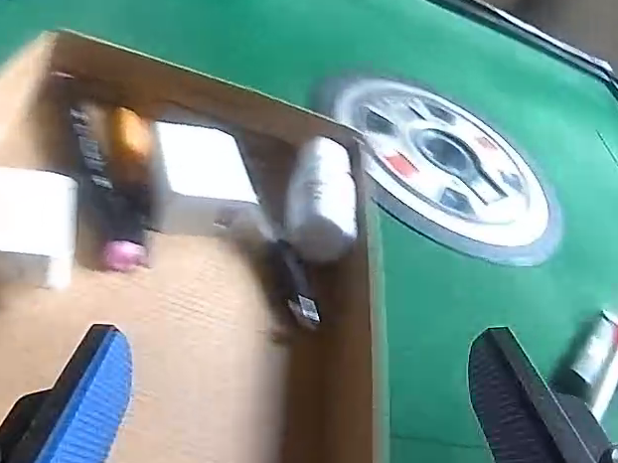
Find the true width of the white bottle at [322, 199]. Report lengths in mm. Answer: 34 mm
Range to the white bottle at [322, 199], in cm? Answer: 28.5 cm
